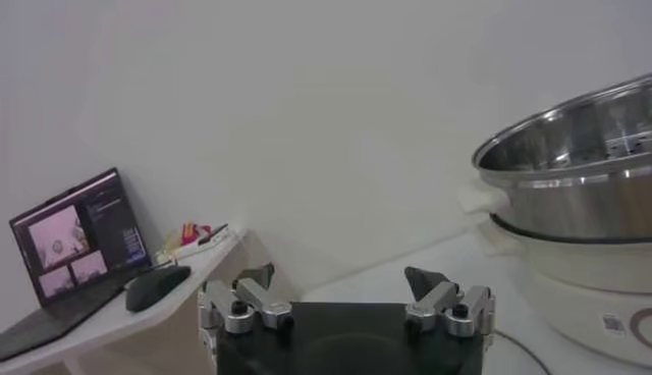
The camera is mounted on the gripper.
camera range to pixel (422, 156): 70 centimeters
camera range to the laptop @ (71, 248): 82 centimeters
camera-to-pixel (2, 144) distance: 83 centimeters
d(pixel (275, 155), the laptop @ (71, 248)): 57 centimeters
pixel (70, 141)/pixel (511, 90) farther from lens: Pixel (70, 141)
